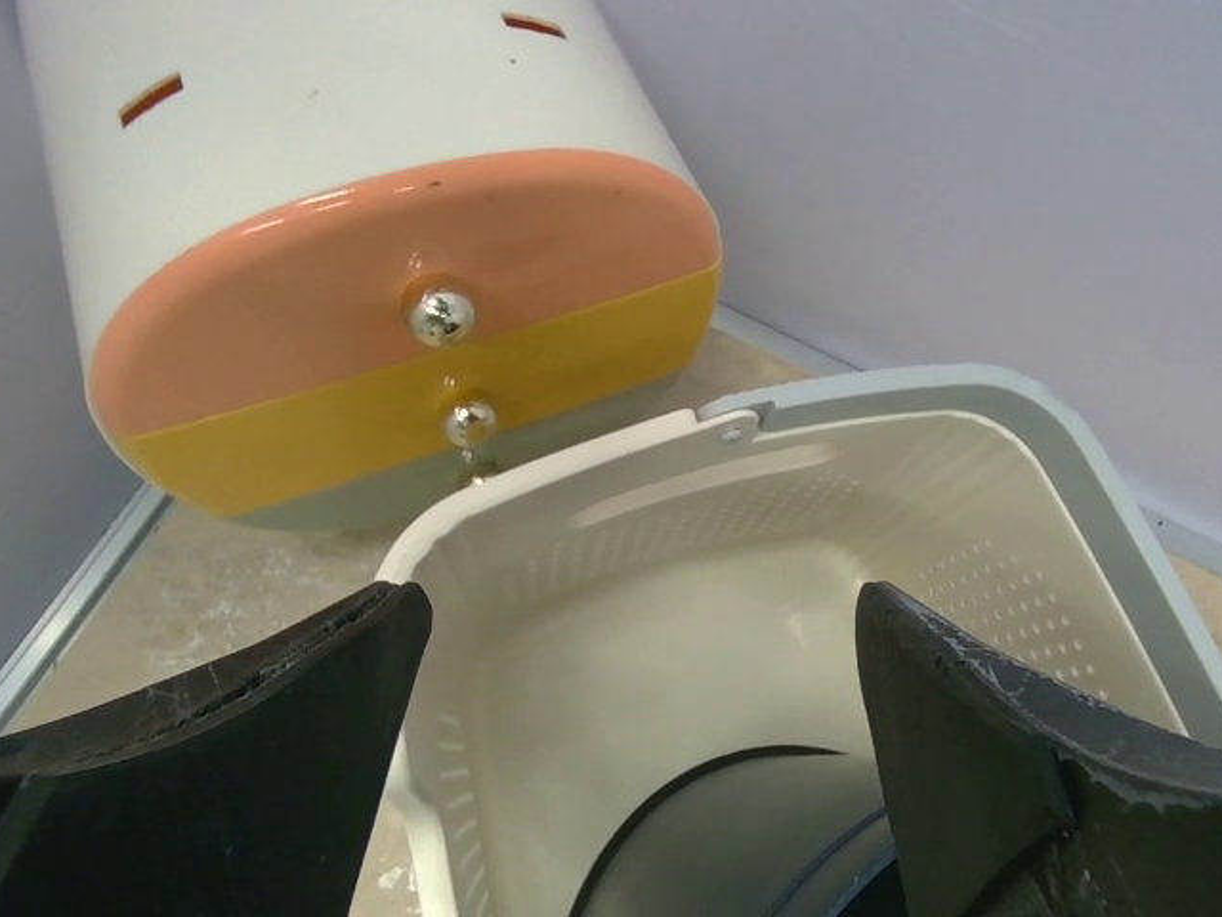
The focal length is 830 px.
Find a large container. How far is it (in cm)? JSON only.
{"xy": [394, 253], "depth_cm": 23.5}
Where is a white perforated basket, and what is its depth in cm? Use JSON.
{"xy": [579, 660], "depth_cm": 43.4}
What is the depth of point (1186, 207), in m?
0.351
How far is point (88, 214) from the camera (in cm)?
23.7
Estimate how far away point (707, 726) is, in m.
0.433
